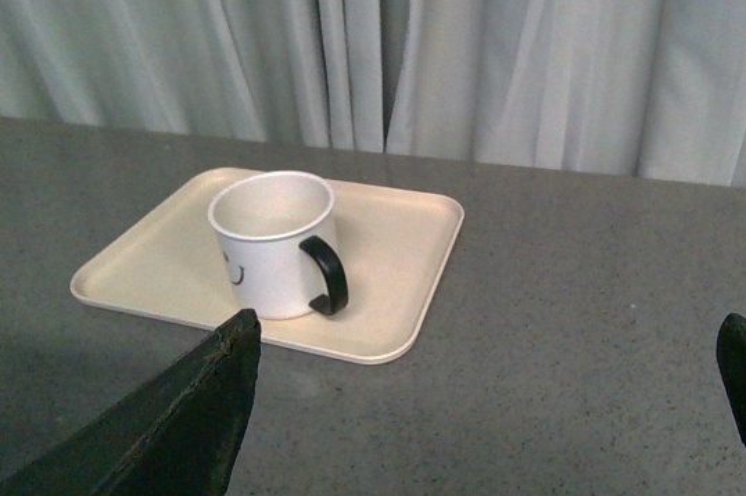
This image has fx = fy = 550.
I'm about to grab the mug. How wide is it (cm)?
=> 8.6 centimeters.
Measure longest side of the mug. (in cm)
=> 12.2 centimeters.
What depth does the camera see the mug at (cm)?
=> 48.1 centimeters.
